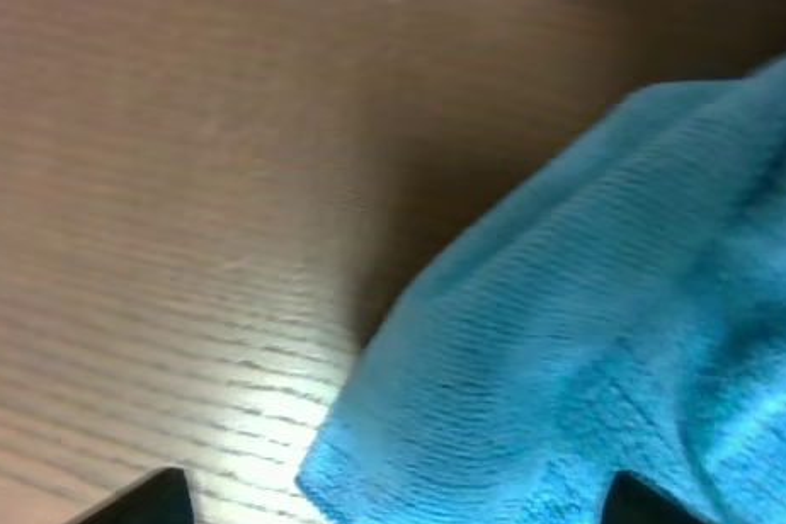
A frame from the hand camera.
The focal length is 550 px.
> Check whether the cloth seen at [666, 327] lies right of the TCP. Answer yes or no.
yes
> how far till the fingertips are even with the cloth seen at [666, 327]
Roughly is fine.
Close to 4 cm.
